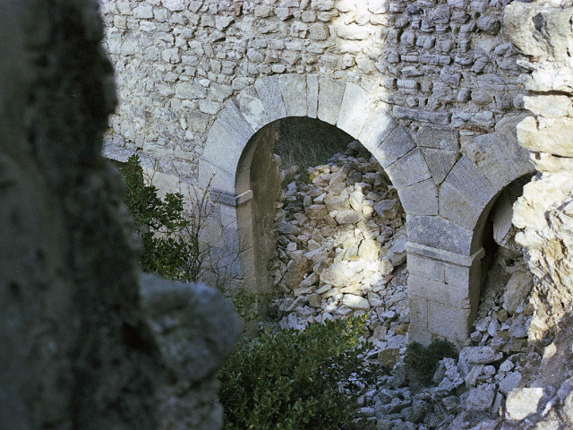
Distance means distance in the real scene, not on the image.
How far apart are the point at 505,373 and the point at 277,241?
3220 millimetres

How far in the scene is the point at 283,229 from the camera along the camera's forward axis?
8.48m

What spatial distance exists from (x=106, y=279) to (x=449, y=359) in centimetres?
562

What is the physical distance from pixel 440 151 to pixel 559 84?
3052 millimetres

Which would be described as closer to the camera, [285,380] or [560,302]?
[560,302]

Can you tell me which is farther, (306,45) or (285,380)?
(306,45)

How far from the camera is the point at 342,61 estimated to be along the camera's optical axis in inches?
243

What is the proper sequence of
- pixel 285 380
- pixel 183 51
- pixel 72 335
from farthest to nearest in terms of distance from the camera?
pixel 183 51 > pixel 285 380 > pixel 72 335

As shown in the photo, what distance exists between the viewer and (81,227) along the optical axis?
101cm

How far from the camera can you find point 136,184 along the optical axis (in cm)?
561

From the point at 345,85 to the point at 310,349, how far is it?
2.55 meters

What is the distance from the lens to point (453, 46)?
560 cm

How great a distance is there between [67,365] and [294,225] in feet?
24.8

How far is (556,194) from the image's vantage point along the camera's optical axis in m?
2.93

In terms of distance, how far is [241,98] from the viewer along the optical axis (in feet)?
22.4

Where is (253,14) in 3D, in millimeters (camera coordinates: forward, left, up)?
(6481, 299, 1832)

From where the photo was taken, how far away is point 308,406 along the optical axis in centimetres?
444

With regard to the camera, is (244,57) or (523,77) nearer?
(523,77)

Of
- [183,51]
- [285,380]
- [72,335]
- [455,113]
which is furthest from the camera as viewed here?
[183,51]

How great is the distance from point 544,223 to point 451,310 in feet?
11.4

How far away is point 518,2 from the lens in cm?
315

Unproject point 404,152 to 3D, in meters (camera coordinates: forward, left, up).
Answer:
(6.08, -1.01, 0.53)

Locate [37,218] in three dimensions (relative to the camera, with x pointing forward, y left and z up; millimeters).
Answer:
(951, 335, -4)
